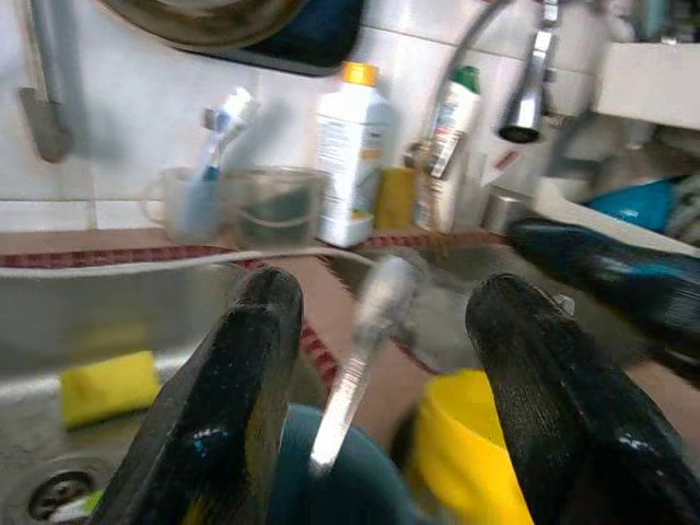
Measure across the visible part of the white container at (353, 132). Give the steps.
Real size ≈ 22.7 cm
Edges: (350, 245), (356, 63)
Size in the image = √((356 − 350)² + (245 − 63)²) = 182 px
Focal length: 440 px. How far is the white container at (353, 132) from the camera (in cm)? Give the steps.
Distance = focal length × real size ÷ size in the image = 440 × 22.7 ÷ 182 = 54.9 cm
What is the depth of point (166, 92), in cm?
50.4
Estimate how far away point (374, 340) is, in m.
0.178
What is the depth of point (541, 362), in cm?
7.1
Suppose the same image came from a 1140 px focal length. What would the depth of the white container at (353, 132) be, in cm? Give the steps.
Distance = focal length × real size ÷ size in the image = 1140 × 22.7 ÷ 182 = 142.2 cm
